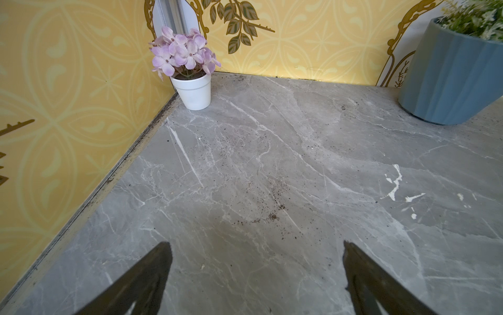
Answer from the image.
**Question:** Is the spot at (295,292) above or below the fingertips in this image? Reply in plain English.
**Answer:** In the image, the spot at (295,292) is below the fingertips.

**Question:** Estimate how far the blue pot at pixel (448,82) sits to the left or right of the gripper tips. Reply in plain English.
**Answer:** Best guess: 282mm right.

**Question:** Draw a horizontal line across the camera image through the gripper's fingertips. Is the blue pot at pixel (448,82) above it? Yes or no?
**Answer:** Yes.

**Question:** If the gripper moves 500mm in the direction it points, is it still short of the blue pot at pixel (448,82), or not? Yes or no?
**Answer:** No.

